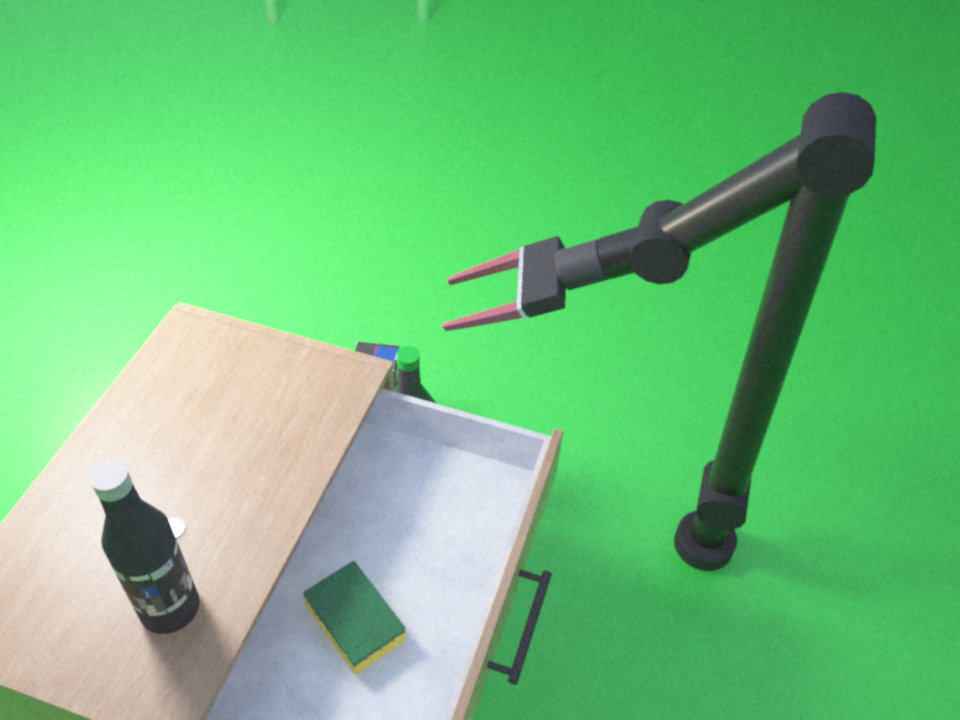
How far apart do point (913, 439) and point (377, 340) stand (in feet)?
2.99

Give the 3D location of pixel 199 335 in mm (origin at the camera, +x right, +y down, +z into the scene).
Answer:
(-357, -31, 1178)

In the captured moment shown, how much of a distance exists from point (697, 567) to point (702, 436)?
0.817ft

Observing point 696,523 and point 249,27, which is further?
point 249,27

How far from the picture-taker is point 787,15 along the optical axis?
2.45 meters

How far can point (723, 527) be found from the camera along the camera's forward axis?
1.26 metres

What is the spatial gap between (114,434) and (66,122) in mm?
1228

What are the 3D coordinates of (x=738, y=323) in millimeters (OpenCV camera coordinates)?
(470, -66, 1682)

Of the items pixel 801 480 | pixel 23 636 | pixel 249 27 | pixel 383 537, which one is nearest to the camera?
pixel 23 636

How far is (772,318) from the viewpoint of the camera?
3.252ft

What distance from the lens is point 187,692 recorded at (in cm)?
87.3

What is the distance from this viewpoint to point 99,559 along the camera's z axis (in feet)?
3.16

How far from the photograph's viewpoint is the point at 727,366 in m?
1.61

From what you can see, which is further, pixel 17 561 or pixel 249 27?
pixel 249 27

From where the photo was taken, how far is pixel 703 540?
1.32 m

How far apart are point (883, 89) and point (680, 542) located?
1.45 m

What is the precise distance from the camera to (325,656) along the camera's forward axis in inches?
39.60
